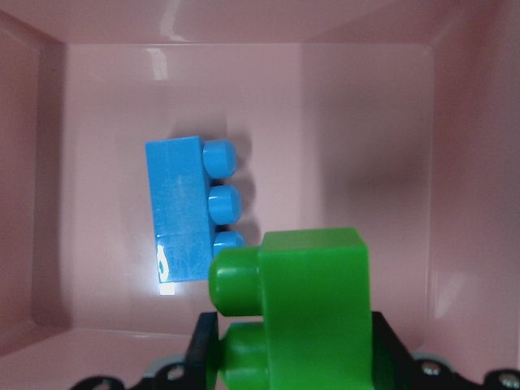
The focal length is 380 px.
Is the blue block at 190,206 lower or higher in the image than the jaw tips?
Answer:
In the image, the blue block at 190,206 appears higher than the jaw tips.
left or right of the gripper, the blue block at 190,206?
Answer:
Left, I think.
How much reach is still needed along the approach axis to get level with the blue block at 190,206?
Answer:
95 millimeters in the pointing direction.
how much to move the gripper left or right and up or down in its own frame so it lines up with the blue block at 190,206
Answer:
You'd move 59 millimeters left and 40 millimeters up.
